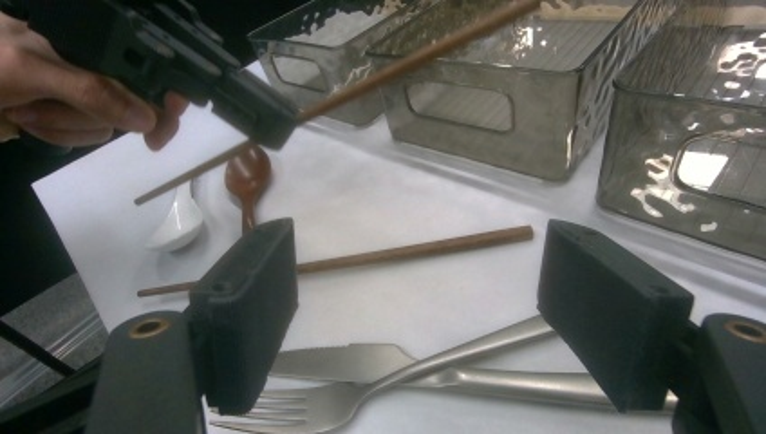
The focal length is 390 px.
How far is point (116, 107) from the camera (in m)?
0.19
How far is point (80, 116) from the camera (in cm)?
20.3
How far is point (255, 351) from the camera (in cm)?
7.5
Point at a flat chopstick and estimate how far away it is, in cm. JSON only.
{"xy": [398, 252], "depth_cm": 24.1}
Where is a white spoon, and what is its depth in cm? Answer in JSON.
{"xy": [176, 221], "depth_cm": 31.5}
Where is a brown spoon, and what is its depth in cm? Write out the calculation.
Pixel: (248, 178)
Endpoints: (228, 188), (264, 188)
Size in the image = 264 − 228 = 36 px
Physical size ≈ 3.0 cm
Depth = focal length × physical size / size in the image = 390 × 3.0 / 36 = 32.5 cm
